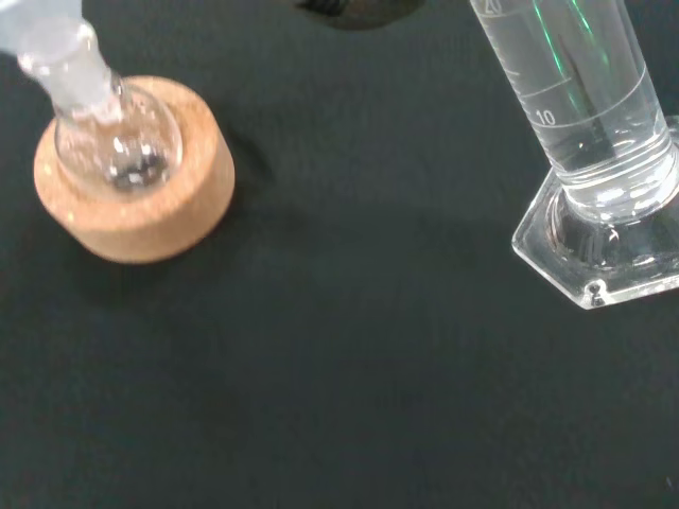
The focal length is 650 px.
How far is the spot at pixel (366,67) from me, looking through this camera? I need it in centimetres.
32.5 cm
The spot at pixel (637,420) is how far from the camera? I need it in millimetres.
244 mm
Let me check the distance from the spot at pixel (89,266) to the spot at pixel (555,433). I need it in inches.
8.1 in
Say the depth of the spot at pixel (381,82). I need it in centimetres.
32.0 cm
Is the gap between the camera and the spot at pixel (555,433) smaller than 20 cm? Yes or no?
no
